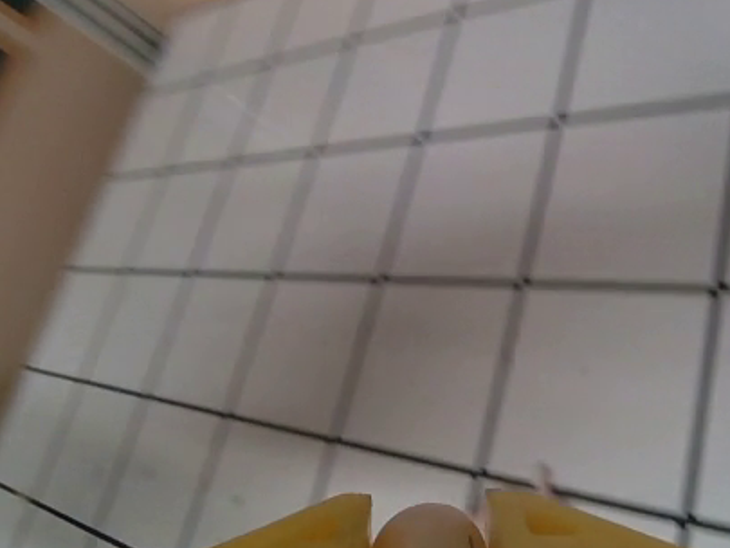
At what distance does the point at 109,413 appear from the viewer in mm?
571

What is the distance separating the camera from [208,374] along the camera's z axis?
0.511 m

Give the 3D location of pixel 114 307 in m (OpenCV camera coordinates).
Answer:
(-0.215, 0.029, 0.630)

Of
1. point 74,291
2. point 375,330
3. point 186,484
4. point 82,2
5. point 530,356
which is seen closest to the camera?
point 530,356

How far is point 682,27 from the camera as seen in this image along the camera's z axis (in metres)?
0.370

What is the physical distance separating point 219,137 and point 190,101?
0.284 feet

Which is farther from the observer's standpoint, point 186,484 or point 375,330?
point 186,484

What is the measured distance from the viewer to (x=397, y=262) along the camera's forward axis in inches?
17.16

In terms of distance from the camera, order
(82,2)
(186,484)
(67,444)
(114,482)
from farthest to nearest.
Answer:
(82,2) → (67,444) → (114,482) → (186,484)

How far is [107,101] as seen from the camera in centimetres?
82.1

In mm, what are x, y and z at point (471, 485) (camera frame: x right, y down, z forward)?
(52, 103, 345)

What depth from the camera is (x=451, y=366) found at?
15.00 inches

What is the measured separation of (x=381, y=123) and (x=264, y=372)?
7.40 inches

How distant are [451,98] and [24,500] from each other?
0.468m

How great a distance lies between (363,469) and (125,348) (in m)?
0.283

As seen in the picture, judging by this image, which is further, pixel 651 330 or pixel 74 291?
pixel 74 291

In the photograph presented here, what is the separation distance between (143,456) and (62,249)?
31.1 centimetres

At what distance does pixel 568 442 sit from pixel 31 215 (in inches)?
25.05

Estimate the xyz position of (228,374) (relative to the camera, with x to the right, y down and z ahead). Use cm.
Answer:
(-9.3, 6.9, 49.7)

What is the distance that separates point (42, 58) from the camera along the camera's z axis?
77.0 cm

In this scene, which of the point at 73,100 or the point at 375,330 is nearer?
the point at 375,330

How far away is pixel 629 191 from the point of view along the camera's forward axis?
1.154 feet

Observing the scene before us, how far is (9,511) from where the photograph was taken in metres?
0.606
